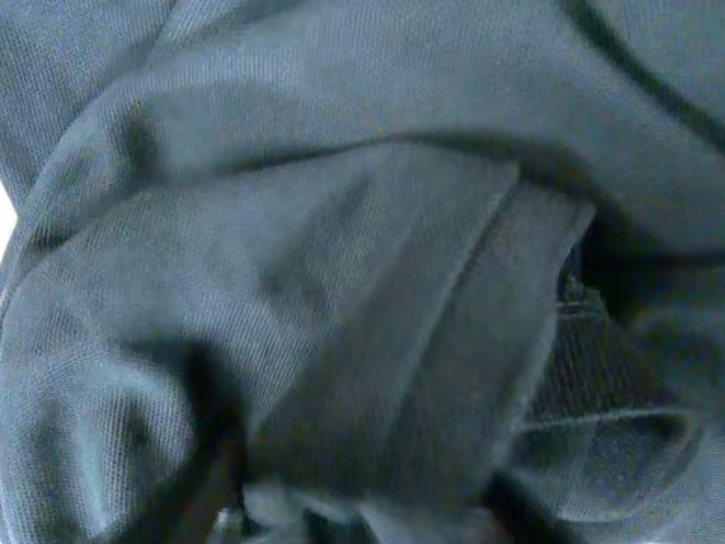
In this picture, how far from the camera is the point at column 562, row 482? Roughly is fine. about 10 cm
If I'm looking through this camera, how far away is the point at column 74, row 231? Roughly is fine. about 12 cm
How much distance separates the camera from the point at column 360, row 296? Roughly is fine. about 10 cm
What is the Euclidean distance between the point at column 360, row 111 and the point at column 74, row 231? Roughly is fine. about 7 cm
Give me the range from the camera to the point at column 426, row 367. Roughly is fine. about 9 cm
